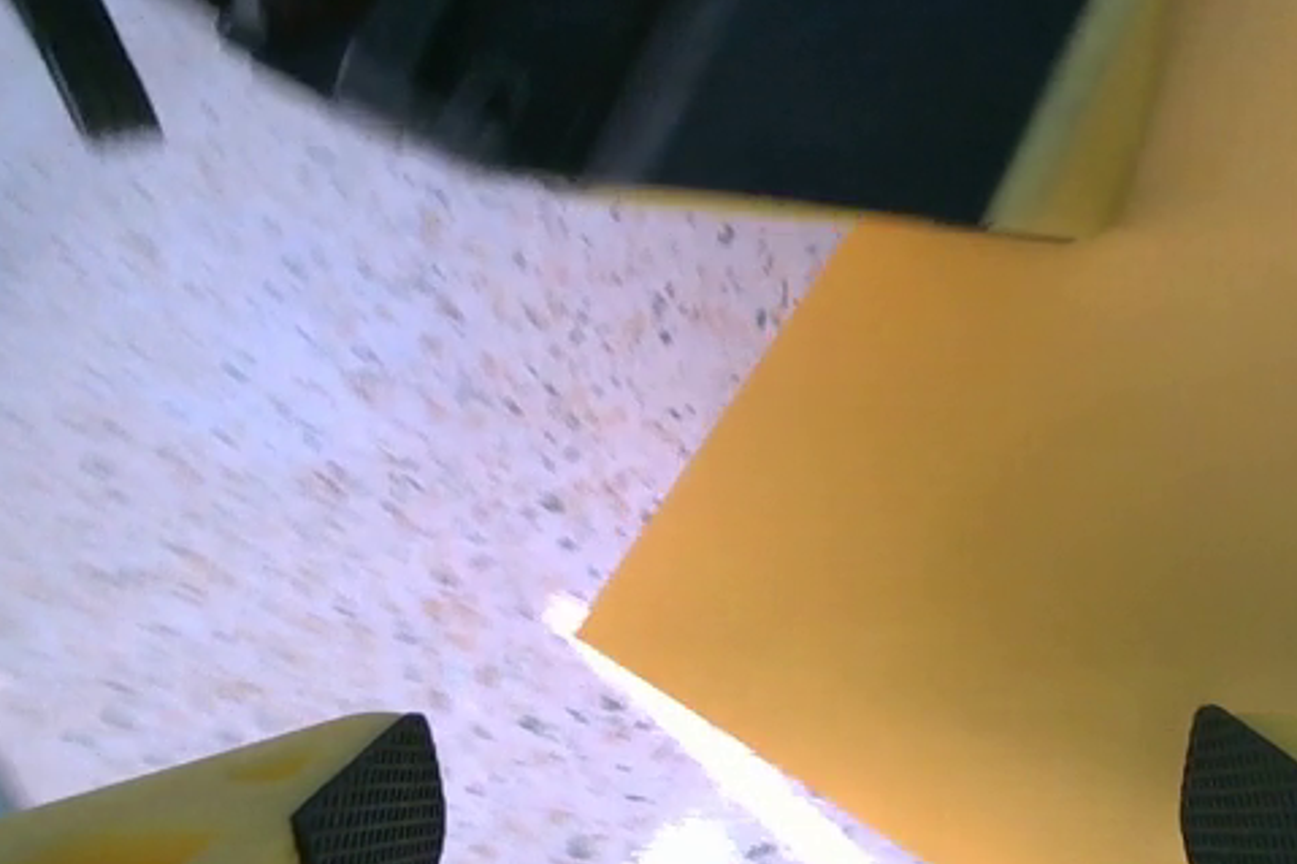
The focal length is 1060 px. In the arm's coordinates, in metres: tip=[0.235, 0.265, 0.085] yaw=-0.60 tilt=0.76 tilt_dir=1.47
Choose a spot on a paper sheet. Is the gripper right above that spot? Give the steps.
Paper sheet: at (1030, 499)
Going straight down, the gripper lands at: (1015, 686)
Gap right in the picture: about 0.003 m
Gap up in the picture: about 0.027 m
Picture right, in the arm's axes = (cos(yaw), sin(yaw)) = (cos(-0.60), sin(-0.60)) = (0.825, -0.565)
Picture up, in the arm's axes = (-sin(yaw), cos(yaw)) = (0.565, 0.825)
Move = gap right * picture right + gap up * picture up = 0.003 * (0.825, -0.565) + 0.027 * (0.565, 0.825) = (0.018, 0.021) m
Target = tip + move = (0.235, 0.265) + (0.018, 0.021) = (0.253, 0.286) m
Length of the move = sqrt(0.018^2 + 0.021^2) = 0.028 m
Lined up (within 0.02 m)? 0.028 >= 0.02, so no
